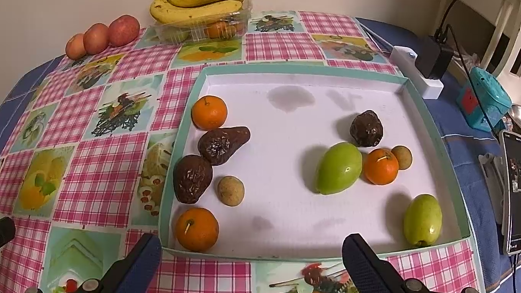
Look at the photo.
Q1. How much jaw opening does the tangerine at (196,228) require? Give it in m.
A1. roughly 0.036 m

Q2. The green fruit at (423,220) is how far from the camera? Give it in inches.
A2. roughly 6.2 in

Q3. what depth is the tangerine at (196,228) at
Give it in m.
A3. roughly 0.175 m

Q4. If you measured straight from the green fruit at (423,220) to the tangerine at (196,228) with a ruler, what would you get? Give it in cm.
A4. roughly 18.9 cm

